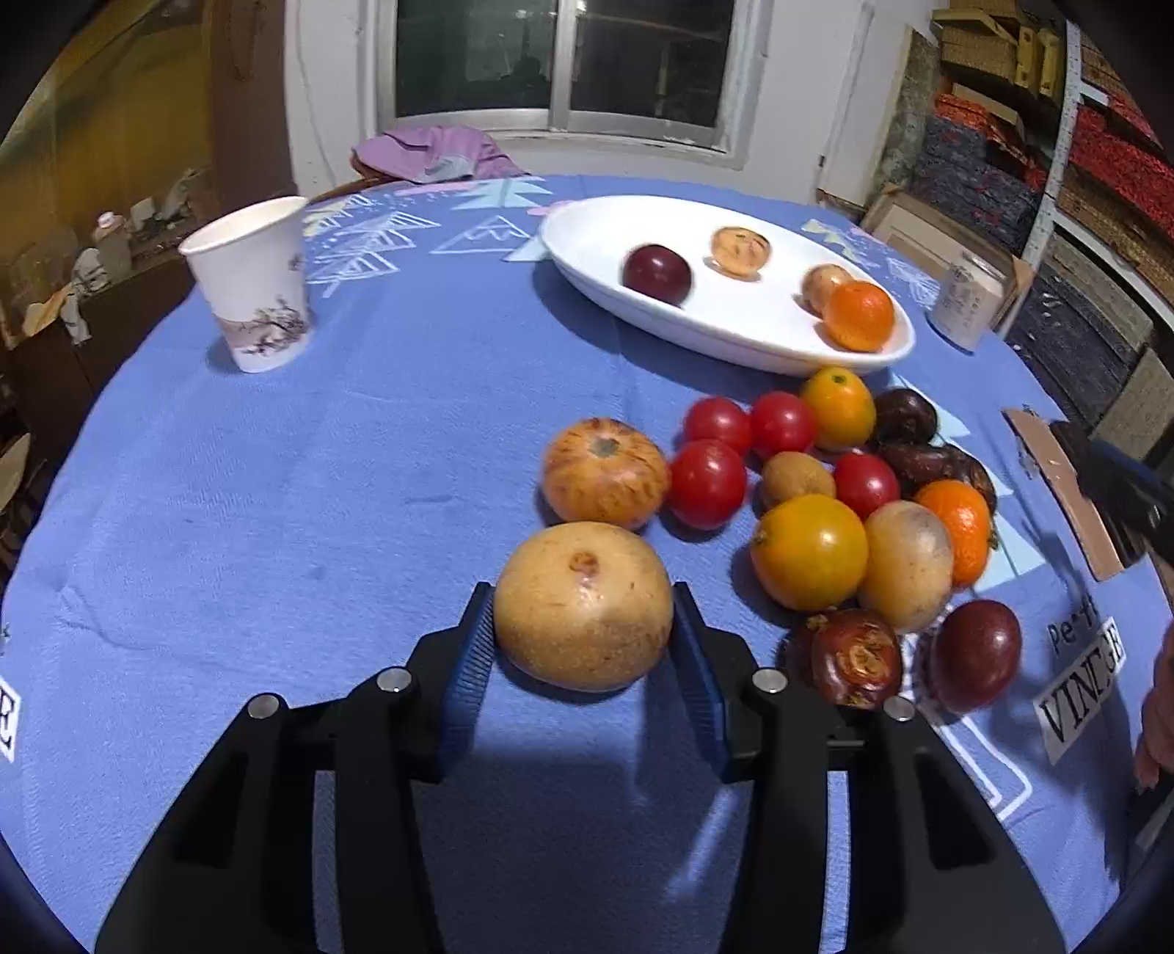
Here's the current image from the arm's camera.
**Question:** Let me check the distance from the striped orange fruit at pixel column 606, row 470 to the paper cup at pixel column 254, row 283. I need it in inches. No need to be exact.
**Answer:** 8 in

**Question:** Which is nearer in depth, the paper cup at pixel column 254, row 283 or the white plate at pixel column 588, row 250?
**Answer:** The paper cup

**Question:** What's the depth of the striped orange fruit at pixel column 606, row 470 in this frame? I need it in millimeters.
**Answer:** 132 mm

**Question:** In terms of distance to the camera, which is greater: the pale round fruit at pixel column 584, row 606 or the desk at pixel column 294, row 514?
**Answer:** The desk

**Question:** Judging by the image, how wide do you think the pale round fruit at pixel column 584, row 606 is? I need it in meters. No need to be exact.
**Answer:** 0.04 m

